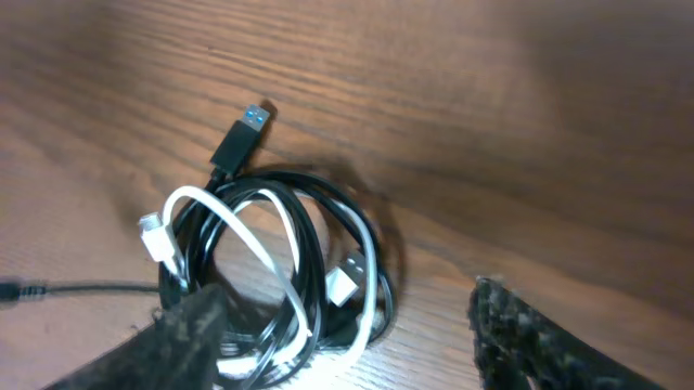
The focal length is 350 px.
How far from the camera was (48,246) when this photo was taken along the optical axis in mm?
214

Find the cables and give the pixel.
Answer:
(358,244)

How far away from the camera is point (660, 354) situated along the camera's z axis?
153 millimetres

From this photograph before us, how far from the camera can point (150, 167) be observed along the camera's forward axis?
20.9cm

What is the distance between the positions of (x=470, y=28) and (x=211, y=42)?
151 millimetres

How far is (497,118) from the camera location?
179mm

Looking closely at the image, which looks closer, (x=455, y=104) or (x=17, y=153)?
(x=455, y=104)

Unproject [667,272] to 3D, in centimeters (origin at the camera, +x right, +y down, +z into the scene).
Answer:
(14.5, 3.6, 15.7)

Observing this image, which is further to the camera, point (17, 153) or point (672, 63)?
point (17, 153)

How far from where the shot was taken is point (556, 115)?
174mm

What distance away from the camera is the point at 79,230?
8.32 inches

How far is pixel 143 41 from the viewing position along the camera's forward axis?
8.80 inches

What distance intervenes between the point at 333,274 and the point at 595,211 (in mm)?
129

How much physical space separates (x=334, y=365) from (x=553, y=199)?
0.134 meters

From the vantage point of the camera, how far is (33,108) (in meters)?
0.231

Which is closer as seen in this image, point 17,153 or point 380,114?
point 380,114

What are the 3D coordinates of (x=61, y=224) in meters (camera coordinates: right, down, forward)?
(-0.174, 0.019, 0.214)

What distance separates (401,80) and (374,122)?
2.8 centimetres

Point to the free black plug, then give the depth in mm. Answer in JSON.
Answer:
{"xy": [233, 142], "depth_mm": 189}
